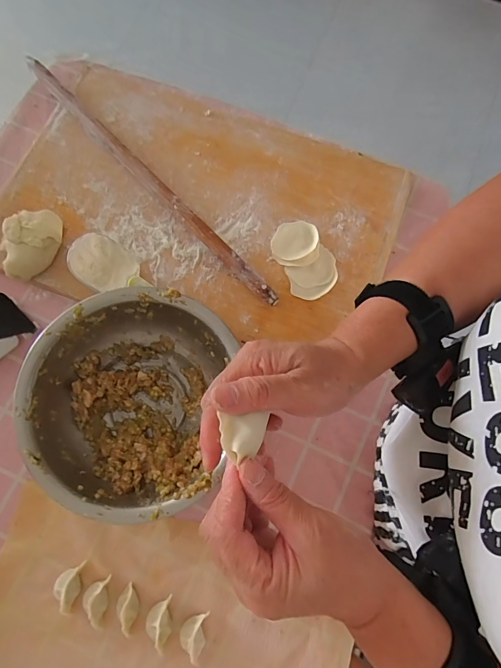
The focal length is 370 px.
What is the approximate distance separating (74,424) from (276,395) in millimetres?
374

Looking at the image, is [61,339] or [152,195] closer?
[61,339]

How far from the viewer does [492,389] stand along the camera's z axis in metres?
0.239

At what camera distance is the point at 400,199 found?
2.044 ft

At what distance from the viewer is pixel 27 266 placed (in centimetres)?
51.9

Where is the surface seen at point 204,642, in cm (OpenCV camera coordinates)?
(-5.6, 37.6, 41.8)

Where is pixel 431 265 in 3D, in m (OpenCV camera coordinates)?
(0.140, -0.052, 0.296)

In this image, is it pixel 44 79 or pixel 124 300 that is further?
pixel 44 79

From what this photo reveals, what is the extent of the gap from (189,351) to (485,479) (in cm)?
38.8

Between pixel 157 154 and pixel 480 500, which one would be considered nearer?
pixel 480 500

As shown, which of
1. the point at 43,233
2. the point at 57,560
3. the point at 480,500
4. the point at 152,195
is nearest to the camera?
the point at 480,500

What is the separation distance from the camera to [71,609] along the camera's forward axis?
0.425 m

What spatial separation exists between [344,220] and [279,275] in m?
0.144

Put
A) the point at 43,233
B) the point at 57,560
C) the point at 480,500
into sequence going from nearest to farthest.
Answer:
1. the point at 480,500
2. the point at 57,560
3. the point at 43,233

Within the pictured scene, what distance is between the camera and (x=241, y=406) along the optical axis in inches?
9.03

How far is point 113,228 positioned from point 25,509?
0.422 meters

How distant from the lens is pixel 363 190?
0.629 m

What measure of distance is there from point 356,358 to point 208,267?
0.344 m

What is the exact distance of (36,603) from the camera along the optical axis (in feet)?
1.427

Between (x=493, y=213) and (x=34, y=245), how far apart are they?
0.532 meters

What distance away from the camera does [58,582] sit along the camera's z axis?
42.7cm

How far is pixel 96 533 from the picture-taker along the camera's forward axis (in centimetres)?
45.2

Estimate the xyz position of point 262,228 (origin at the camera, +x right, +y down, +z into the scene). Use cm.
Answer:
(1.8, -16.1, 58.8)
